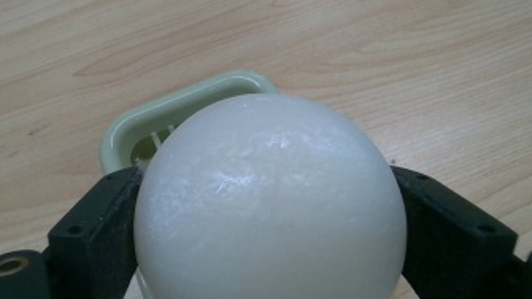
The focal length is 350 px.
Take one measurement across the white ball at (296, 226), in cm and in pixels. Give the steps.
Actual span ≈ 6.2 cm
Edges: (135, 226), (405, 226)
Apparent span = 405 − 135 = 270 px
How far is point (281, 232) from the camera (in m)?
0.07
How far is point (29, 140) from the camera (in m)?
0.19
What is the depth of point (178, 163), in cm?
7.8
